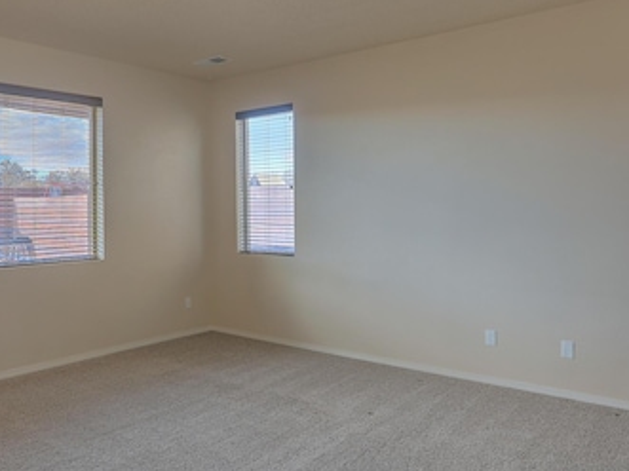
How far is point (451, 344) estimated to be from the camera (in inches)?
187

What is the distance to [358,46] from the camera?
16.2ft

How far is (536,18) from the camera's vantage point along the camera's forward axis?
4300 mm

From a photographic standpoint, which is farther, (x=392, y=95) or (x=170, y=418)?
(x=392, y=95)

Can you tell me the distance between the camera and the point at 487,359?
15.1 ft

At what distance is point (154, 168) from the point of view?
17.8 ft

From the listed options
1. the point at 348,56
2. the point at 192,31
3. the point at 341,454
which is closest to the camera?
the point at 341,454

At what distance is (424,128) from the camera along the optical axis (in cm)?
478

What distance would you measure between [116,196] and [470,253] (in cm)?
303

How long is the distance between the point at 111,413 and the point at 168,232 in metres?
2.33

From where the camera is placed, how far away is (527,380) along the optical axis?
14.6 feet

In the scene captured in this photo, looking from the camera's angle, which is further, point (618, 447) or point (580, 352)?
point (580, 352)

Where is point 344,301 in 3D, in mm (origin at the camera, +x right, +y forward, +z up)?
(236, 5227, -572)

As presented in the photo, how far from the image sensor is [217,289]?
611cm

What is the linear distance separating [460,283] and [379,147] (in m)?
1.29

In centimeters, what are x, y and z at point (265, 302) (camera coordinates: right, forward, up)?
(-52, 574, -66)

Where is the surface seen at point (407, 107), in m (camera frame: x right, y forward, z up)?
(0.73, 4.85, 1.06)

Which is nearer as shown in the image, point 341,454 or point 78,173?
point 341,454

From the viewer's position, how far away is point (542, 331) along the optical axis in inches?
173

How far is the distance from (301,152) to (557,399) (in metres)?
2.81

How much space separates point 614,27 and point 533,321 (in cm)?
204

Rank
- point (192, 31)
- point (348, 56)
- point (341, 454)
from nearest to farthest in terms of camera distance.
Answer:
point (341, 454) → point (192, 31) → point (348, 56)

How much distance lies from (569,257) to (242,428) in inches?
98.7
